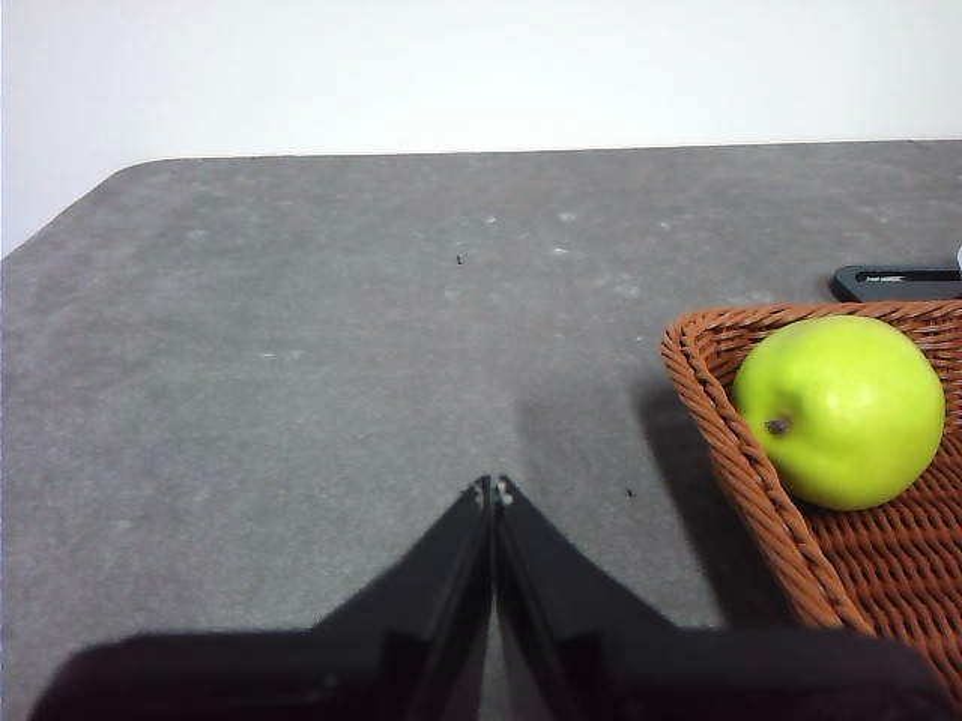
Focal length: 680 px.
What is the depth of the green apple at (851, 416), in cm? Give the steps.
True span ≈ 7.1 cm
Edge pixels: (794, 323), (899, 493)
Span in the image = √((899 − 794)² + (493 − 323)²) = 200 px
Distance = focal length × true span / span in the image = 680 × 7.1 / 200 = 24.1 cm
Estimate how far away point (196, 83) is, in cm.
69.4
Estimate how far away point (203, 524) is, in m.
0.29
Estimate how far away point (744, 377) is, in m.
0.27
